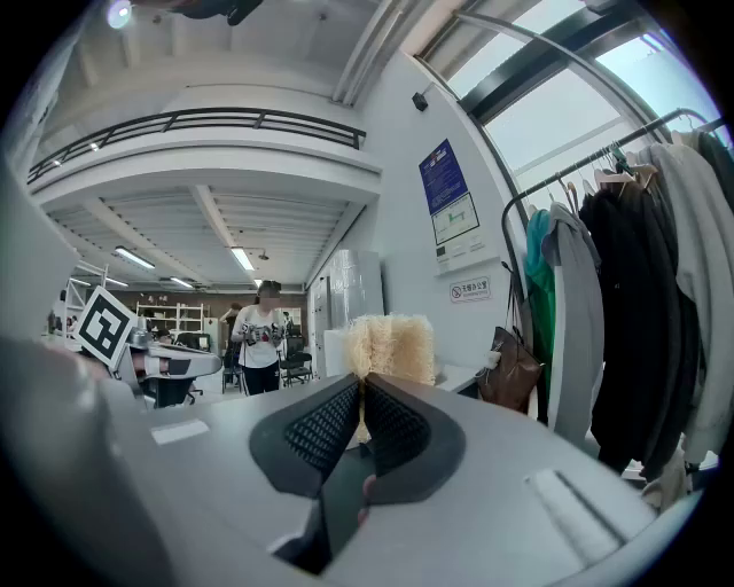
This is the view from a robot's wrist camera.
| camera range to the sponge near (391, 346) | 4.5 inches |
| depth reading for the spot at (437, 157) | 37.1 inches |
| straight-line distance the sponge near (391, 346) to the spot at (343, 234) | 107.2 inches |
| distance from camera to the spot at (302, 229) | 107.8 inches |
| the spot at (356, 377) camera range | 4.0 inches |
| the spot at (310, 211) observed depth | 91.0 inches |
